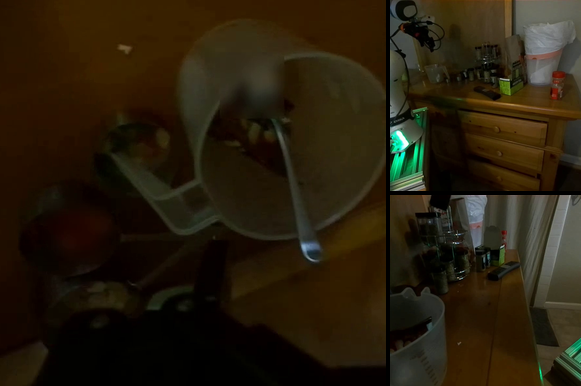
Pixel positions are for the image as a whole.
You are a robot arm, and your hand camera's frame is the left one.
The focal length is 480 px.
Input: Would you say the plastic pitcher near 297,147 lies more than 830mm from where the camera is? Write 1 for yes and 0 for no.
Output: 0
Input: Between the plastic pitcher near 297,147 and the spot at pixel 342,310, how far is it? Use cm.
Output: My estimate is 16.8cm.
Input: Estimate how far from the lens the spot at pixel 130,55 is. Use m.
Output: The camera is 0.356m from the spot at pixel 130,55.
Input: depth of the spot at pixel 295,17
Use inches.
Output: Looks like 14.4in.
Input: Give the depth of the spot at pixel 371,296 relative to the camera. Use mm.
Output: Estimated at 444mm.
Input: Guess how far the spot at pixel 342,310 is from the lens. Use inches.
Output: Roughly 17.4in from the viewpoint.
